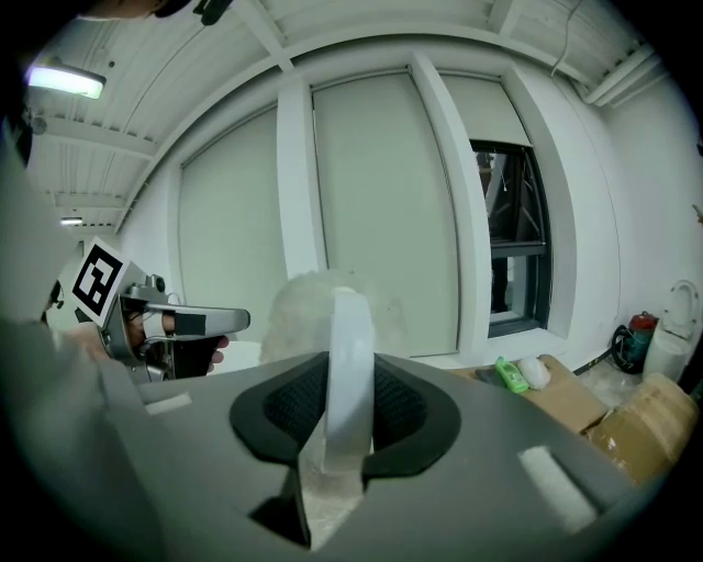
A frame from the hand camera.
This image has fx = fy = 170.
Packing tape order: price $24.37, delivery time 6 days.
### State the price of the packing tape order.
$24.37

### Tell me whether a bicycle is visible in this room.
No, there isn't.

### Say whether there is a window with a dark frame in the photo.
Yes, there is.

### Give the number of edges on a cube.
12 edges

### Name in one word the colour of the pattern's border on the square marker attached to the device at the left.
Black

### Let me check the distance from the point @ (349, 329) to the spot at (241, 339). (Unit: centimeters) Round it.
166 cm

